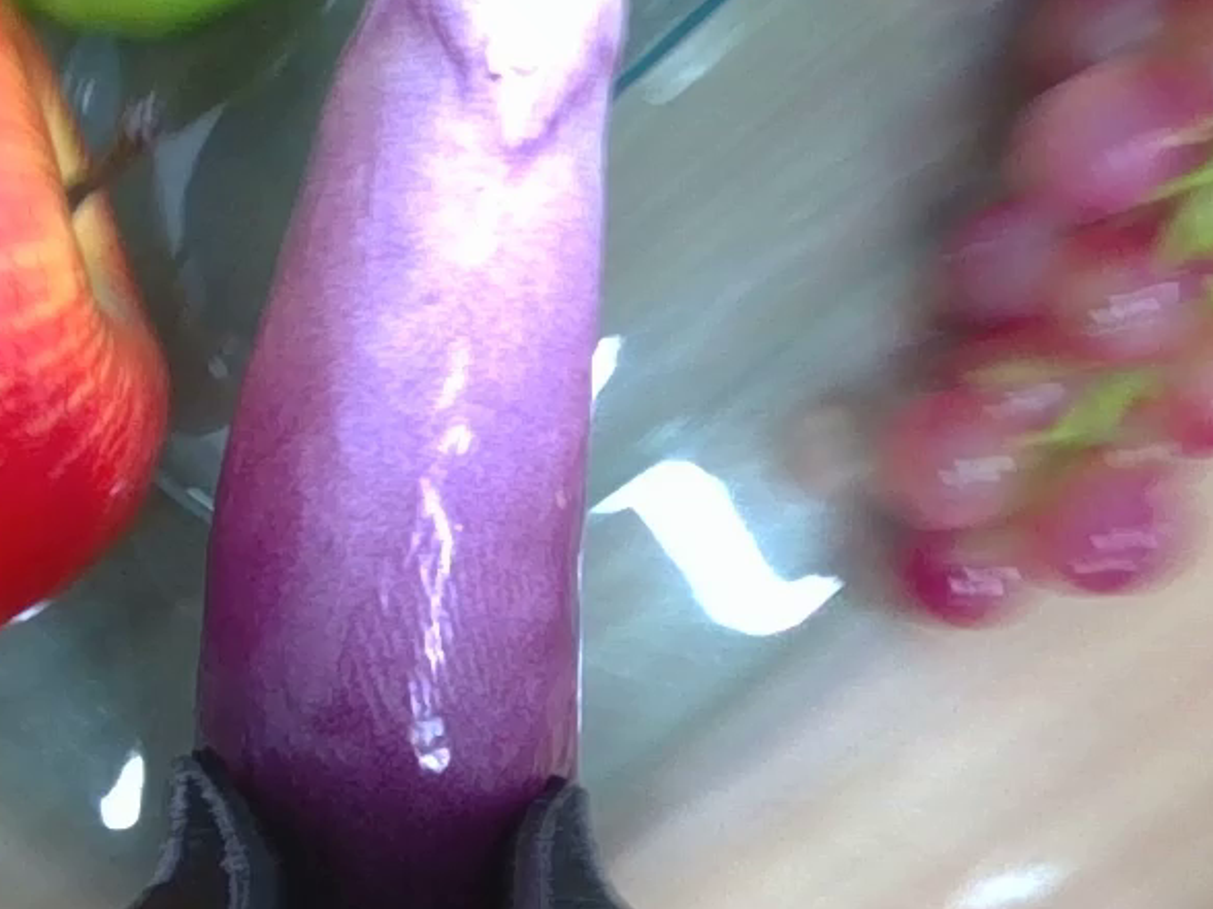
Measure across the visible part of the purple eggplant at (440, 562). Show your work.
Real span ≈ 3.7 cm
Opposite edges: (211, 546), (577, 572)
Apparent span = √((577 - 211)² + (572 - 546)²) = 367 px
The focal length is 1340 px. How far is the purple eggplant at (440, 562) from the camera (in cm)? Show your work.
Distance from the camera = focal length · real span / apparent span = 1340 · 3.7 / 367 = 13.5 cm
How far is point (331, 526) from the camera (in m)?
0.126
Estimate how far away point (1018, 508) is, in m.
0.178
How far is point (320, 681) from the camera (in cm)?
12.8
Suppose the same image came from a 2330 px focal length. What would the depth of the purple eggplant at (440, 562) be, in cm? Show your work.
Distance from the camera = focal length · real span / apparent span = 2330 · 3.7 / 367 = 23.5 cm
